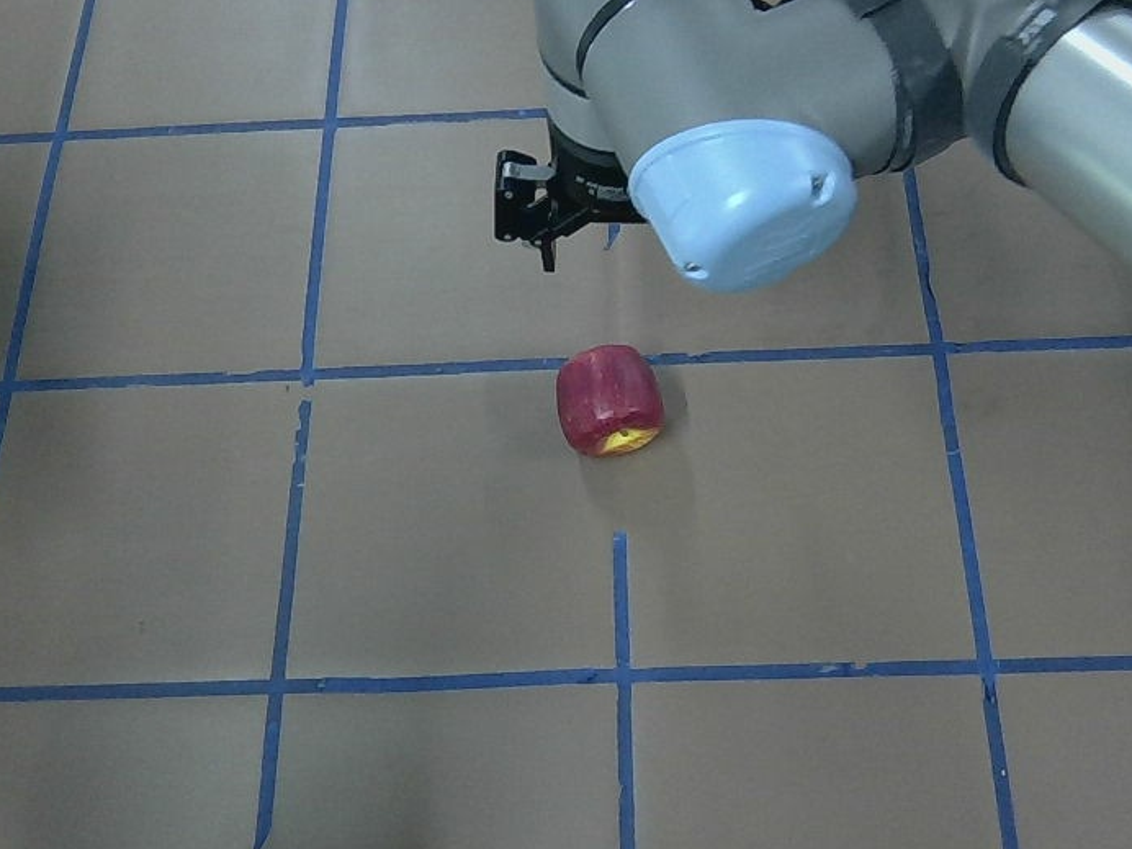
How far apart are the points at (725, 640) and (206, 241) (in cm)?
53.2
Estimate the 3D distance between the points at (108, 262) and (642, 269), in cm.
44.2
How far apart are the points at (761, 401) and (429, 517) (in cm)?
26.3
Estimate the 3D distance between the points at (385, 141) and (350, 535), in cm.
35.2
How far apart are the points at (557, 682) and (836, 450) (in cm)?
26.4
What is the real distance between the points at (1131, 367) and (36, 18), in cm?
99.8
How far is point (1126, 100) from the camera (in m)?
0.376
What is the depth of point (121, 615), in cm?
82.5
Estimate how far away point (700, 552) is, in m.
0.818
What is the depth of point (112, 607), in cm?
82.7
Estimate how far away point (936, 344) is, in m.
0.876
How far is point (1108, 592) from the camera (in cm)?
79.2
